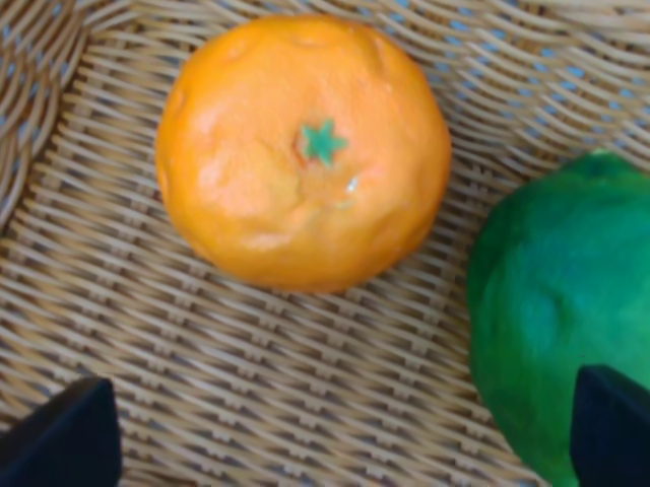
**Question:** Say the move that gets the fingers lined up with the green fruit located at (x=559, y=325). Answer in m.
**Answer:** right by 0.050 and up by 0.003

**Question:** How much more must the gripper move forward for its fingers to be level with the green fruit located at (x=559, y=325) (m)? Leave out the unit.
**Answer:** 0.026

